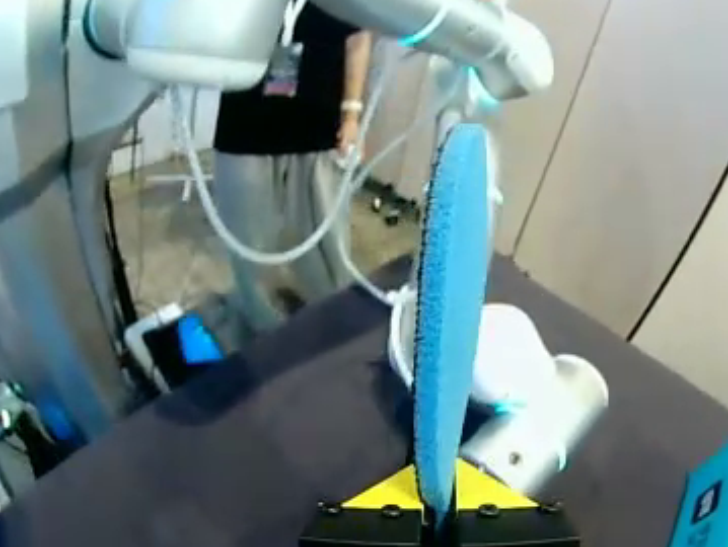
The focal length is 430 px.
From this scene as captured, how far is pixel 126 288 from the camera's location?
1.226m

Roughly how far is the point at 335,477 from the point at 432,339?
0.435m

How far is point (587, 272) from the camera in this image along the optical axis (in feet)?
5.021

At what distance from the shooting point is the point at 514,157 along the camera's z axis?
1.759 m

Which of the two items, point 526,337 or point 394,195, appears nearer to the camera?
point 526,337

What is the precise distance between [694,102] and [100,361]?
5.729 feet

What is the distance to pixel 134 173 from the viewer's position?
2.700 meters

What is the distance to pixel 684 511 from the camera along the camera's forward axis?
395 mm

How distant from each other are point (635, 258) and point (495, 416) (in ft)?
4.056

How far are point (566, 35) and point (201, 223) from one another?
199.9cm

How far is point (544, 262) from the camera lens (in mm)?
1755

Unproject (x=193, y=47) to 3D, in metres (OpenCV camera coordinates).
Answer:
(-0.124, -0.156, 0.251)

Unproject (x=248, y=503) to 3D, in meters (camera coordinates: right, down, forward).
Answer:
(-0.138, 0.247, 0.412)

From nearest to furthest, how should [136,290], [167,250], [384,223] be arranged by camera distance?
[136,290] < [167,250] < [384,223]

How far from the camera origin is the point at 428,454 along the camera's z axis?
0.286 ft

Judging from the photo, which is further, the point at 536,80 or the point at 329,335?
the point at 329,335

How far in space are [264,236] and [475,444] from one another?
902mm

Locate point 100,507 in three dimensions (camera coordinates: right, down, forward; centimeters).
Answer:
(-31.8, 25.2, 36.8)

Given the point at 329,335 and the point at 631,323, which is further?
the point at 631,323

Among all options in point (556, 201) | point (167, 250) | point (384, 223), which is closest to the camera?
point (556, 201)

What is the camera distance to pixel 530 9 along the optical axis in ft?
4.520

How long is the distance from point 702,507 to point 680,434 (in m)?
0.197

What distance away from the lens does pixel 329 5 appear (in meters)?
0.329
